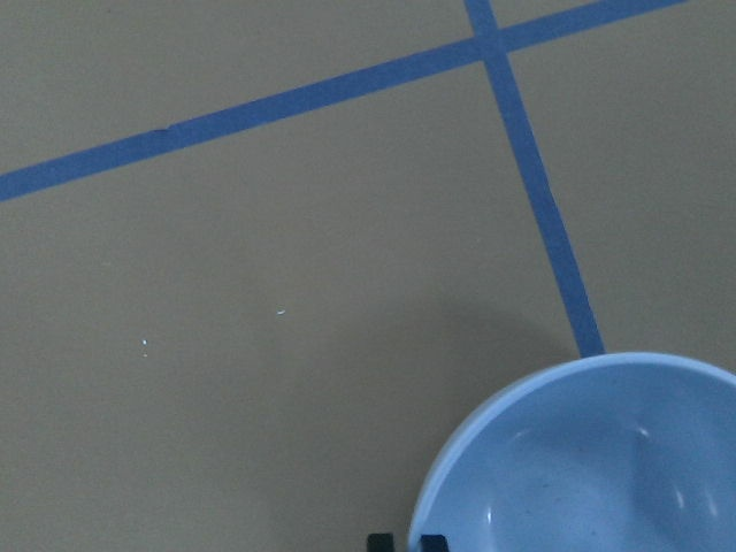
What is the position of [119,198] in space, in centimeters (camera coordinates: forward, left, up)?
(20.3, 9.5, 3.1)

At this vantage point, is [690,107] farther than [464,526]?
Yes

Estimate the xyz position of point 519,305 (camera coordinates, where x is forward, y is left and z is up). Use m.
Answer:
(0.209, -0.059, -0.011)

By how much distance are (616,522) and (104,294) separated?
0.211 meters

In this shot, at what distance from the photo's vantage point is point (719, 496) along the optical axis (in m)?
0.187

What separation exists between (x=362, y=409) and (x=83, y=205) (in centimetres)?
13.2

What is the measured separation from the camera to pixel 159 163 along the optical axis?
0.205 m

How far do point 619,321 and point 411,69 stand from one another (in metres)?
0.129

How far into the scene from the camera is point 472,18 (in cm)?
21.2

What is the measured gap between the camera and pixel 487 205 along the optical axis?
21.0 cm

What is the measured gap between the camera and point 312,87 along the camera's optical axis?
0.208 m

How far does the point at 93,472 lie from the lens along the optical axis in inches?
7.87

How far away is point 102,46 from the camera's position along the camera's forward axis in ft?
0.672

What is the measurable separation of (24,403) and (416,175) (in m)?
0.172

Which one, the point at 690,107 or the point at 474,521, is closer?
the point at 474,521

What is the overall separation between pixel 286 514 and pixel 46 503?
9.0 centimetres

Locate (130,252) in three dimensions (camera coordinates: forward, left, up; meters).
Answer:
(0.203, 0.090, 0.010)

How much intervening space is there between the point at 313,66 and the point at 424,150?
0.179ft

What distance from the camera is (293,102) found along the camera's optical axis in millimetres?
208

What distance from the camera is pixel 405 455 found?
8.08 inches
